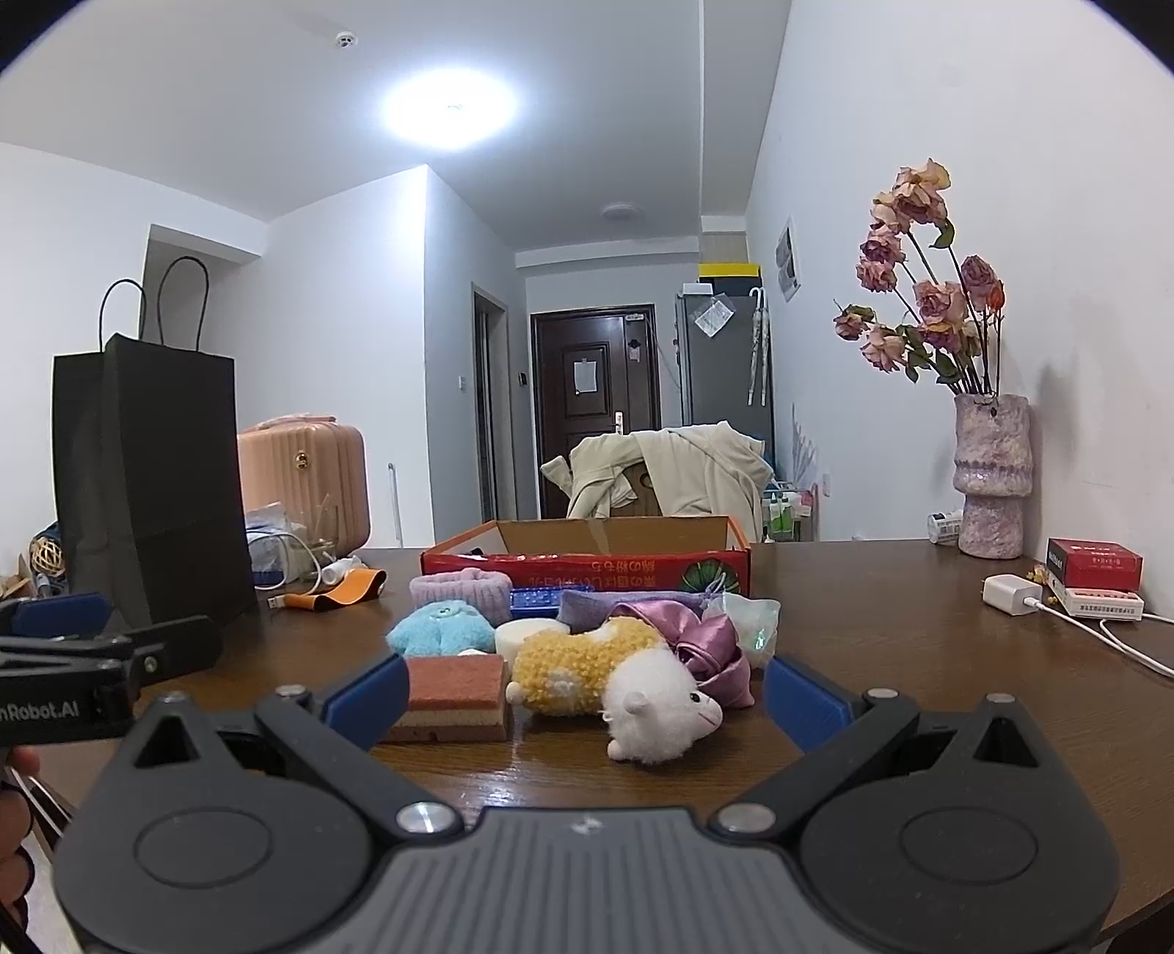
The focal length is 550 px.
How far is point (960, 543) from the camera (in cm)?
70.4
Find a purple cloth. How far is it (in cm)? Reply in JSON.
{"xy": [706, 647], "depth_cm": 32.5}
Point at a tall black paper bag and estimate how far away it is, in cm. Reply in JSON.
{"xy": [148, 511], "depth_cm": 40.2}
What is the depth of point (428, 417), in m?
3.021
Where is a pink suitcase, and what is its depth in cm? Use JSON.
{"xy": [299, 461], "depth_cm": 77.4}
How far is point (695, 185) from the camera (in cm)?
320.8
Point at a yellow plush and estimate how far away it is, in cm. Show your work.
Pixel: (560, 674)
Opposite edges: (578, 635), (593, 712)
Size in pixels = √((593 - 578)² + (712 - 635)²) = 78 px
Real size ≈ 5.0 cm
Distance from the camera = focal length × real size / size in pixels = 550 × 5.0 / 78 = 35.3 cm
